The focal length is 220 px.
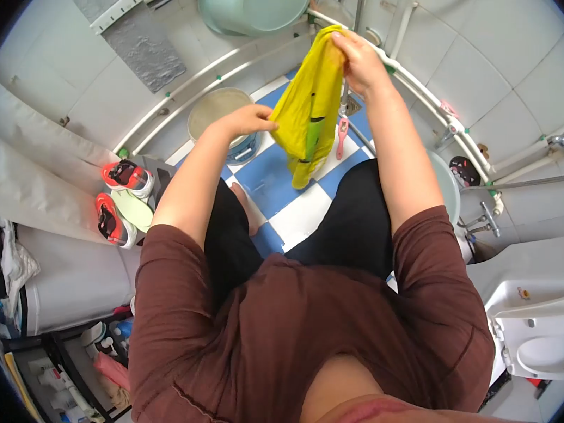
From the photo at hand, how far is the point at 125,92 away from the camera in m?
0.601

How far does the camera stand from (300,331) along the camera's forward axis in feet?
0.715

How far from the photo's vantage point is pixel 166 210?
28.6 centimetres

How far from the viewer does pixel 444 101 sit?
1.569 feet

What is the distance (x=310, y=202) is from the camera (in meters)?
0.850

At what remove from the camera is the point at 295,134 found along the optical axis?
44.3 cm

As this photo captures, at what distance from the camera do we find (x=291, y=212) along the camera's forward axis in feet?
2.770

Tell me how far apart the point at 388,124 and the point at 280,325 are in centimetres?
31.3

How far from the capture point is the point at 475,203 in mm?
579

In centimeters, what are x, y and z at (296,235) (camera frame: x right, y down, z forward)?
(5.5, 9.2, 84.5)

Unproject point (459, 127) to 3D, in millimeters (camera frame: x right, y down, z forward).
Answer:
(549, -260, 469)

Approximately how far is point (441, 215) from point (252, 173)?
0.792 meters

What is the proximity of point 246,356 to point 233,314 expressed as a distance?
8.6 centimetres

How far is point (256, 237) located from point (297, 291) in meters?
0.577

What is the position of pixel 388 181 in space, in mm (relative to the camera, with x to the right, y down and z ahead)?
(171, -48, 318)

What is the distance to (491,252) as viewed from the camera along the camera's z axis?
1.732 ft
